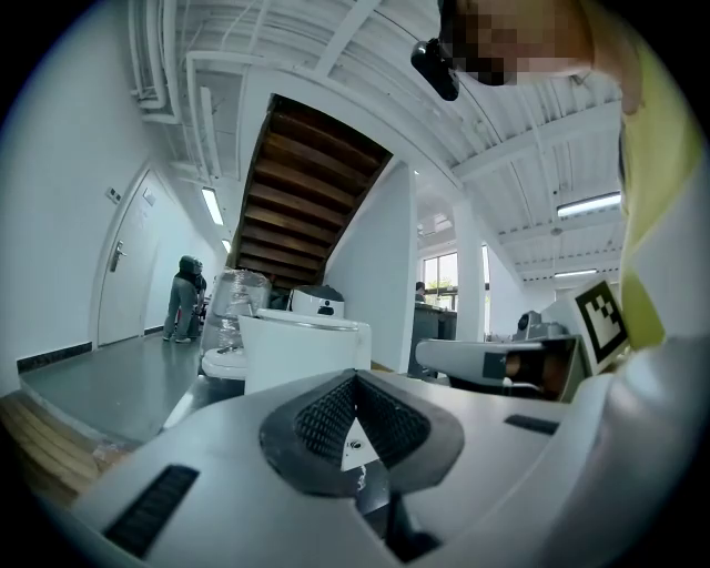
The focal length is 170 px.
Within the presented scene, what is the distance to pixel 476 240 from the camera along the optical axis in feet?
5.33

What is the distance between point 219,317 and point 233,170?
208.0cm

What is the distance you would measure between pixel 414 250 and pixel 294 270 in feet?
6.32

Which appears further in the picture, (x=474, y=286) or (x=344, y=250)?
(x=344, y=250)

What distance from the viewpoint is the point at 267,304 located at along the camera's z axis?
1511 millimetres

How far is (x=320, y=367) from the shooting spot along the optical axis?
16.5 cm

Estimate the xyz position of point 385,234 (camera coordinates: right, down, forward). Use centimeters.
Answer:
(30.9, -50.6, 161.6)

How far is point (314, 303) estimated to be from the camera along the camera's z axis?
62.04 inches

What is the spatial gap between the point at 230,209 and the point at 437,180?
3651 mm

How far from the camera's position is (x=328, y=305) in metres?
1.64

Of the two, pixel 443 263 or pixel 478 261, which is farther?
pixel 443 263

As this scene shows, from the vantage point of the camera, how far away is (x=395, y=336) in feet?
4.09

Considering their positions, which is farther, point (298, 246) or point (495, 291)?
point (495, 291)

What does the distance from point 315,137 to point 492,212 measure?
8.937 ft

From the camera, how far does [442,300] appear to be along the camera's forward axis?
13.310 ft

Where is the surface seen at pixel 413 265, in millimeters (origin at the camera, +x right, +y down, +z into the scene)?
(474, -158, 1305)

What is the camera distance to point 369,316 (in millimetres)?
1571
